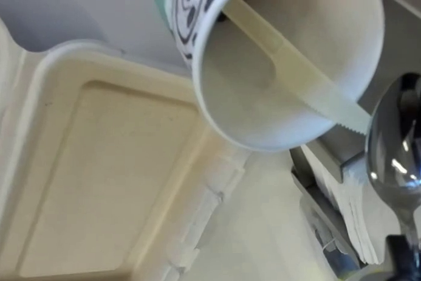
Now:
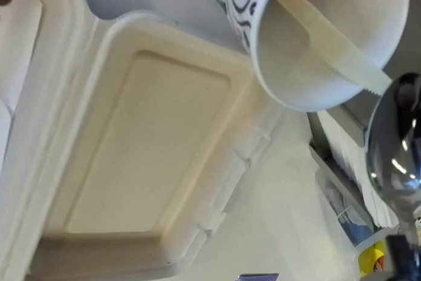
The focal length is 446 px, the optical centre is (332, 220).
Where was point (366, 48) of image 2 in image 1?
[338, 78]
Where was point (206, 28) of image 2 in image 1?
[166, 55]
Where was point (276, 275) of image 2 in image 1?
out of view
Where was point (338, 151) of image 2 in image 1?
[321, 180]
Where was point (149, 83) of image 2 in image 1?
[103, 116]
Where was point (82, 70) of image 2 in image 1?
[11, 109]
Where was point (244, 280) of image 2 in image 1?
out of view
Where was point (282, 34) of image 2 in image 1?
[246, 61]
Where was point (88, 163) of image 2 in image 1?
[39, 204]
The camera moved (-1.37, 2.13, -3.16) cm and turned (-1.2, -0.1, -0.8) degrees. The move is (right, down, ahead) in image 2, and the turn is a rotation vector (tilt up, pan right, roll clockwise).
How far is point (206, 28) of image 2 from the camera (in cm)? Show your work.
In image 1: (166, 55)
Lens distortion: small
With the camera's turn undone = (166, 55) rotated by (1.2, 0.1, 0.8) degrees = (168, 42)
Shift in x = 168 − 206 = -38 px
Pixels from centre = 168 − 332 = -164 px
Depth = (focal length × move right − pixels from centre × move ahead) / shift = (446 × (-1.37) − (-164) × (-3.16)) / (-38) = (-611.02 − 518.24) / (-38) = -1129.26 / (-38) = 29.7 cm
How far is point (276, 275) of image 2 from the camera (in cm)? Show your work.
In image 1: out of view, so can't triangulate
Depth ≈ 60.3 cm
